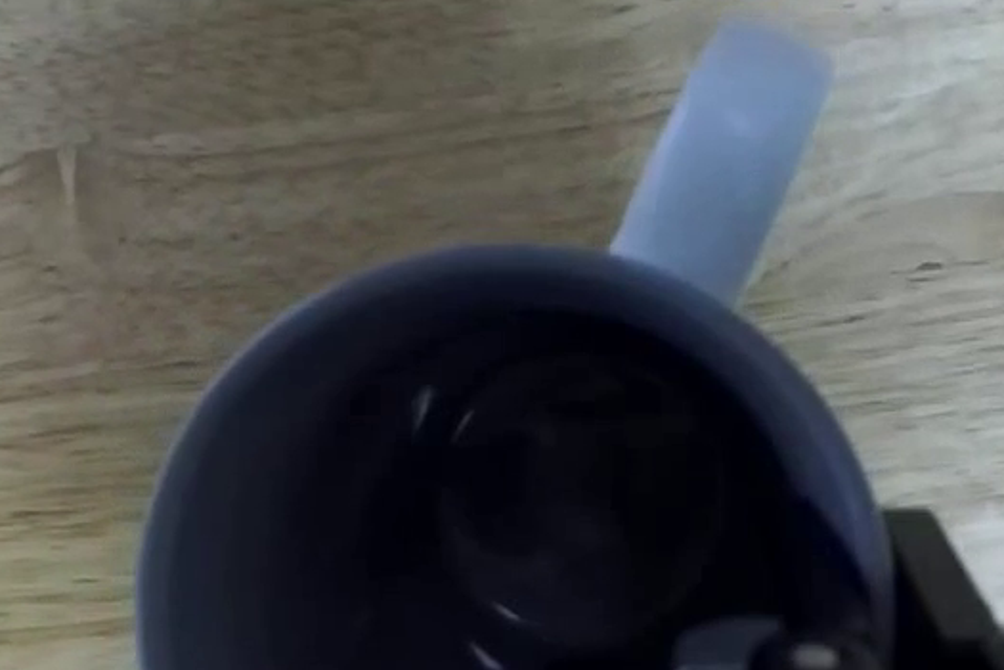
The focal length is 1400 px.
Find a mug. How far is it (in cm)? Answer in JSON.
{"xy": [215, 586], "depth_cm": 16.6}
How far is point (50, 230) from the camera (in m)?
0.312
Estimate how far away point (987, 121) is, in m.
0.302
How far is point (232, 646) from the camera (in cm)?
16.9
